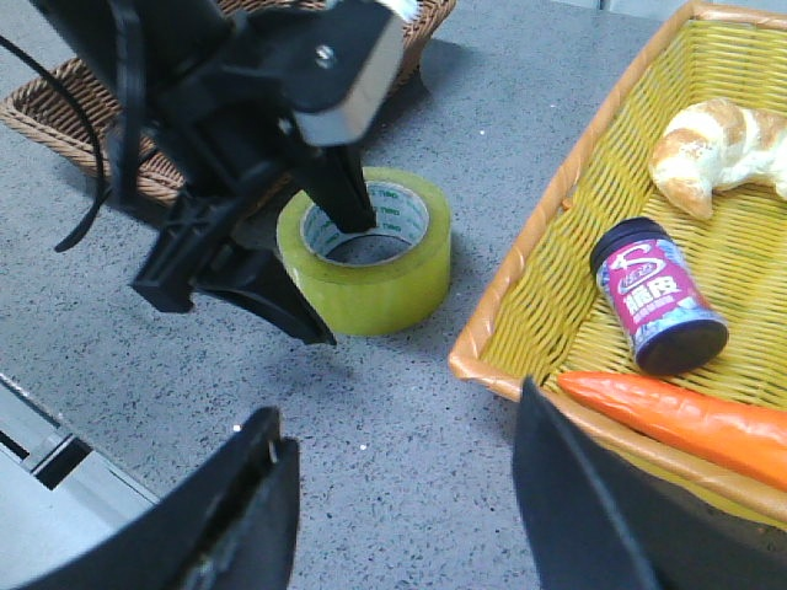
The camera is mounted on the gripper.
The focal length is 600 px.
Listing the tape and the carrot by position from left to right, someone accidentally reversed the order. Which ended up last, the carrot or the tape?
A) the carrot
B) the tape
B
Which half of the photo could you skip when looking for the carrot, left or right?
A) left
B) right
A
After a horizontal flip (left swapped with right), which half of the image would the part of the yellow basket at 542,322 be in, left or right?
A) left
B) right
A
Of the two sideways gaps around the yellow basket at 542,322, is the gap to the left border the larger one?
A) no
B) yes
B
